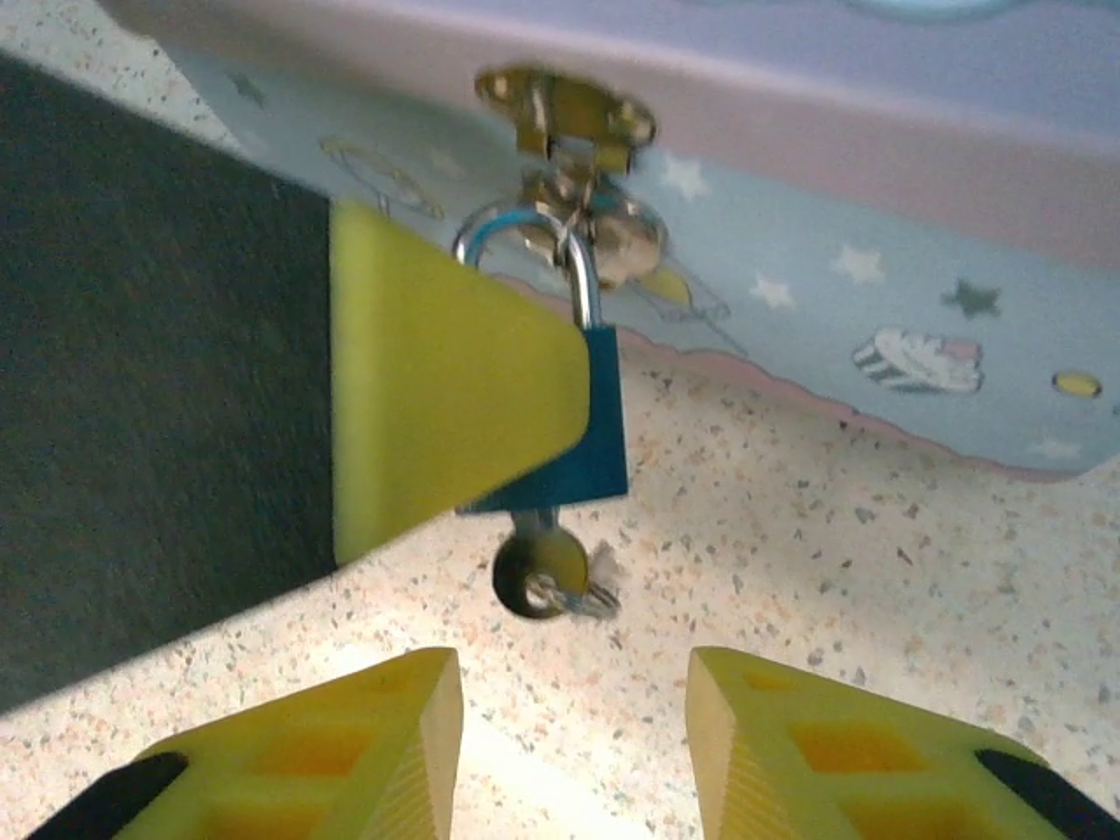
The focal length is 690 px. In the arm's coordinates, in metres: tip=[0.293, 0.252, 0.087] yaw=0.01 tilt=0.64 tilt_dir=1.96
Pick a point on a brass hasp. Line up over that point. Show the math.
Brass hasp: at (564, 109)
Where the gripper would land: (656, 608)
Error right in the picture ≈ 0.005 m, ignoring height (the point only appears left of the landing spot because of the viewpoint)
Error up in the picture ≈ 0.071 m
Picture right, in the arm's axes = (cos(yaw), sin(yaw)) = (cos(0.01), sin(0.01)) = (1.000, 0.010)
Picture up, in the arm's axes = (-sin(yaw), cos(yaw)) = (-0.010, 1.000)
Move = error right × picture right + error up × picture up = 0.005 × (1.000, 0.010) + 0.071 × (-0.010, 1.000) = (0.004, 0.071) m
Goal = tip + move = (0.293, 0.252) + (0.004, 0.071) = (0.297, 0.323) m
Length of the move = √(0.004² + 0.071²) = 0.071 m
Lined up to begin with (within 0.02 m)? 0.071 ≥ 0.02, so no
